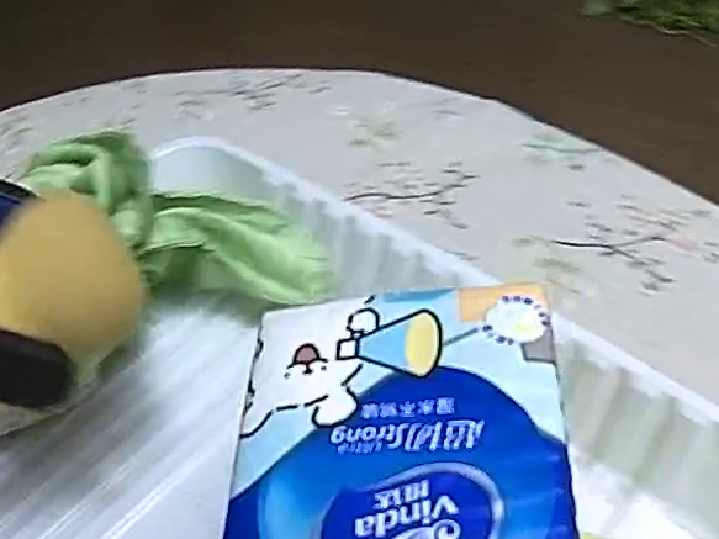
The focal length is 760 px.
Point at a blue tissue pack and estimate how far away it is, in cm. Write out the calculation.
Position in the image: (402, 517)
Edge pixels: (224, 536), (575, 518)
Size in the image = √((575 - 224)² + (536 - 518)²) = 351 px
Actual size ≈ 5.0 cm
Distance = focal length × actual size / size in the image = 760 × 5.0 / 351 = 10.8 cm
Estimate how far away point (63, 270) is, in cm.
15.3
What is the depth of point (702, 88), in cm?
118.3
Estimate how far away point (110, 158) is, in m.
0.226
